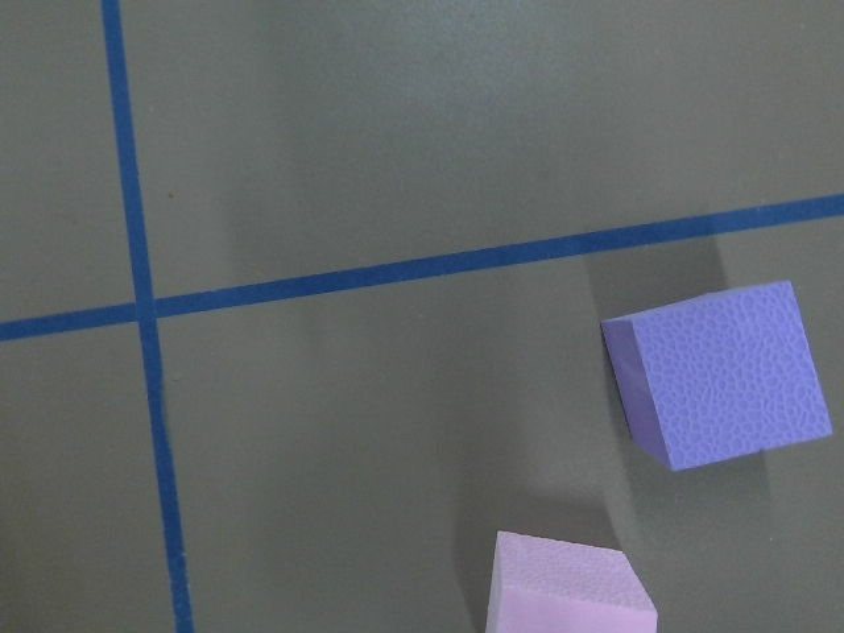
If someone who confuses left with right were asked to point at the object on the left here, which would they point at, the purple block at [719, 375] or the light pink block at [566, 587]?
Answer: The purple block.
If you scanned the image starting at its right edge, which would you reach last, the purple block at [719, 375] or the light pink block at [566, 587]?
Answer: The light pink block.
